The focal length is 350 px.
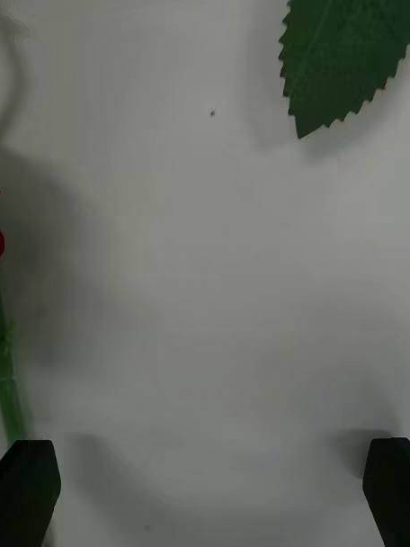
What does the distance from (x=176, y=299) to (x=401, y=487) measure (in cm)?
7.0

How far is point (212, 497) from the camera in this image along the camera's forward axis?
11.1 centimetres

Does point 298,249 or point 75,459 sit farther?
point 75,459

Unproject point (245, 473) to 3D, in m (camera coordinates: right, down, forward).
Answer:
(0.013, 0.062, 0.108)

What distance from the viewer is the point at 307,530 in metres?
0.108

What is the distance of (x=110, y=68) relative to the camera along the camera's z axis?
9.3 cm

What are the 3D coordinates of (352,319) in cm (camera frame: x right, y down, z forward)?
(4.0, 1.2, 9.4)

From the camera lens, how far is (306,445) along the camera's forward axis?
0.103 meters

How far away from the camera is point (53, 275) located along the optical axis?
0.106 metres

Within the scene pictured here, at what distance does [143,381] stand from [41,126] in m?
0.080

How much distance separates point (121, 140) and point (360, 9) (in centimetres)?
6.2

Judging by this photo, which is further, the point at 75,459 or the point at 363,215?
the point at 75,459

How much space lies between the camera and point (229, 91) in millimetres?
89

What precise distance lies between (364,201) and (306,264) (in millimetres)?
21

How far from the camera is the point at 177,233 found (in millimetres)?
98

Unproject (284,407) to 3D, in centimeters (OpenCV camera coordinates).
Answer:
(2.3, 3.9, 10.2)

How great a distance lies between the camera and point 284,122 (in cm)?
8.8

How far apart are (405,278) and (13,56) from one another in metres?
0.121

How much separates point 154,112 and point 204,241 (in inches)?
1.43

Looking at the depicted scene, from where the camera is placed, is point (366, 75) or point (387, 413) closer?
point (366, 75)

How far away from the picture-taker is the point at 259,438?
105 mm
